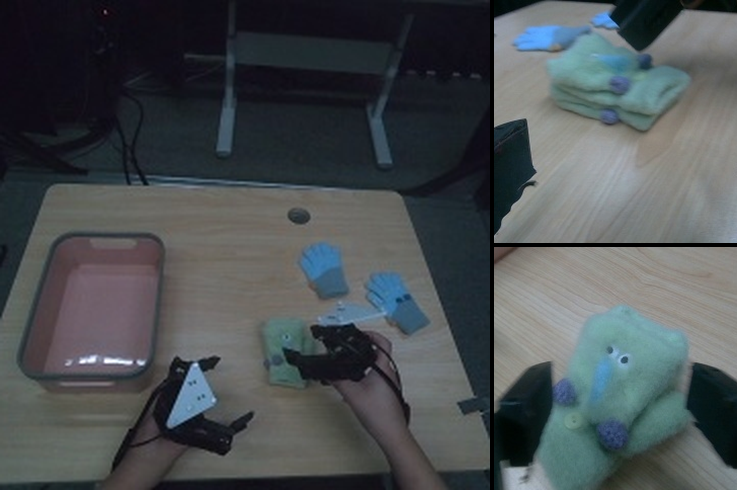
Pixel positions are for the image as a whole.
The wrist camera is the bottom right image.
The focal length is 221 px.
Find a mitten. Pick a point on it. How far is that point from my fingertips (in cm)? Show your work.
Where the fingertips would meet: at (616, 381), depth ≈ 11.2 cm
Mitten: at (623, 372), depth ≈ 12.4 cm
Ahead = object depth - fingertip depth = 12.4 - 11.2 = 1.2 cm
Right of the fingertips ≈ 0.5 cm
Down from the fingertips ≈ -0.4 cm
Distance = √(ahead² + right² + down²) = √(1.2² + 0.5² + (-0.4)²) = 1.4 cm
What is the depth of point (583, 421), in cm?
12.3
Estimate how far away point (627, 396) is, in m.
0.122
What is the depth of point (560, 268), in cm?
24.5
